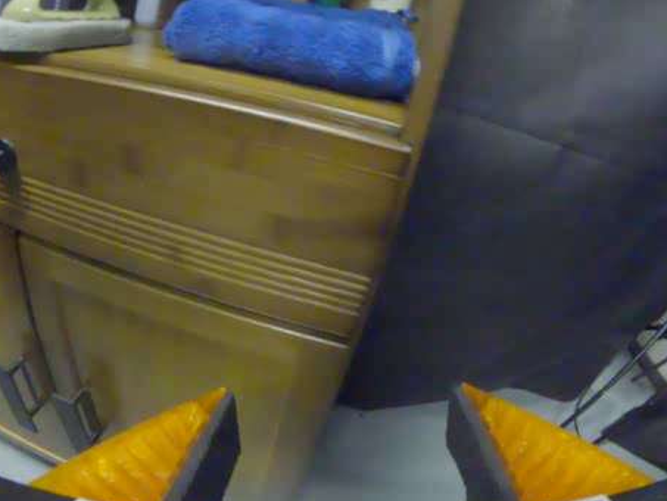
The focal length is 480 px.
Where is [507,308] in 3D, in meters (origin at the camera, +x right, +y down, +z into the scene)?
(0.311, 0.124, 0.826)

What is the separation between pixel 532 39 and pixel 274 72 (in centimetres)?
45.5

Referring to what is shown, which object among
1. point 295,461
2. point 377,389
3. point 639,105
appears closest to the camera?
point 295,461

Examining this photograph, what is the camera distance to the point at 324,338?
336 mm

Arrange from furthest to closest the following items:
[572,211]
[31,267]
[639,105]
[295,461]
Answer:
1. [572,211]
2. [639,105]
3. [295,461]
4. [31,267]

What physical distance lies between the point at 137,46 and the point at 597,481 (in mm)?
430

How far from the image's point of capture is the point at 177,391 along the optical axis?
0.404 m

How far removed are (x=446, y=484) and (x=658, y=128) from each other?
0.828 meters

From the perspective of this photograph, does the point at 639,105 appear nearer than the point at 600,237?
Yes

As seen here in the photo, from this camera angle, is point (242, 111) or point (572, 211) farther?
point (572, 211)

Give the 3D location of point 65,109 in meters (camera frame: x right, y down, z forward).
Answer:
(-0.173, -0.100, 0.263)

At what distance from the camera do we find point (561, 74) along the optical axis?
0.578 meters

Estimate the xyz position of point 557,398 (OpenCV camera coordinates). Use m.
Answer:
(0.550, 0.433, 1.060)

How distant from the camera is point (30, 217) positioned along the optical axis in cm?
31.9

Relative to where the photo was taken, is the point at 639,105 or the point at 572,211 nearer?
the point at 639,105

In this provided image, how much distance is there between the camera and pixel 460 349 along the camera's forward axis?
888mm

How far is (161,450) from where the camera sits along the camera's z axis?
107 mm

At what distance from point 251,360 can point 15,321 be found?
25.7 cm

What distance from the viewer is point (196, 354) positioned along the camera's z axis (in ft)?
1.205

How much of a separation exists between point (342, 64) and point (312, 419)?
1.063 feet

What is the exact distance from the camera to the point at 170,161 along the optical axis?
0.273 m

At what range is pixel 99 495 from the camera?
0.082 meters

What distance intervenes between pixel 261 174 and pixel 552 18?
0.535 m
